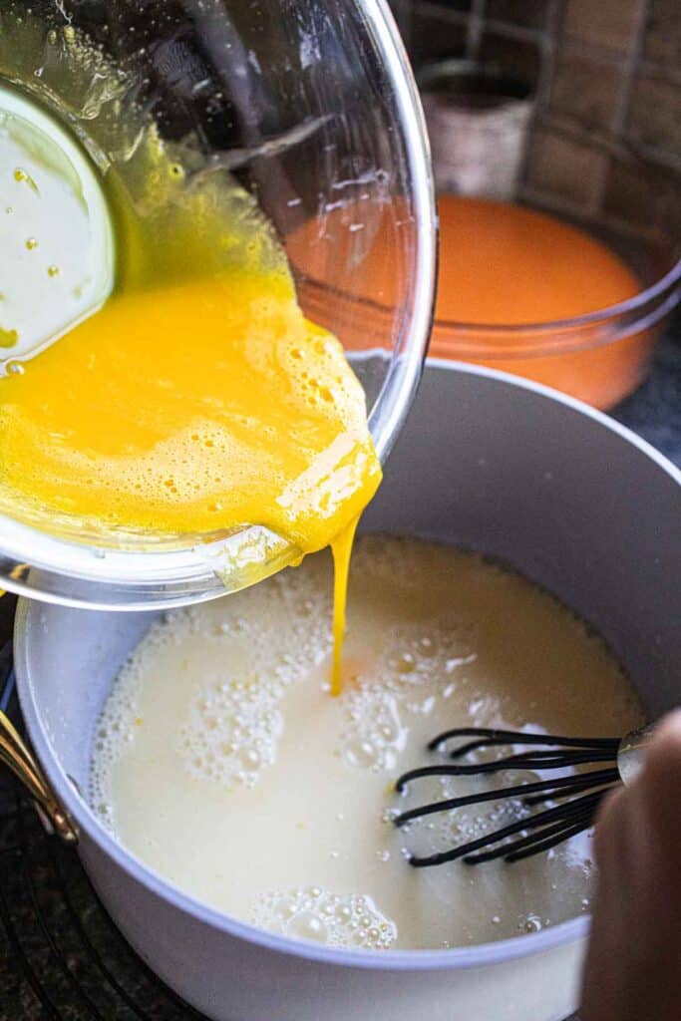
<question>Determine whether the orange liquid at pixel x=532, y=292 is located at a distance greater than 44 cm from the camera. Format: JSON</question>
<answer>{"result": true}</answer>
<question>Depth to point x=225, y=706, please. Report lengths in cm. Format: JSON</question>
<answer>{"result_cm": 64.9}</answer>
<question>I'd like the distance from the camera to the whisk handle. Report lengths in cm. Format: JSON</question>
<answer>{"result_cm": 47.7}</answer>
<question>Any idea how far the creamy white liquid at pixel x=332, y=766 is from the whisk handle at pixel x=633, y=753 in cm? Format: JSON</question>
<answer>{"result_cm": 17.7}</answer>
<question>Measure the straight-line distance from the orange liquid at pixel x=532, y=292 to point x=413, y=767. Report lengths in cm. Format: JSON</question>
<answer>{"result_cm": 24.4}</answer>
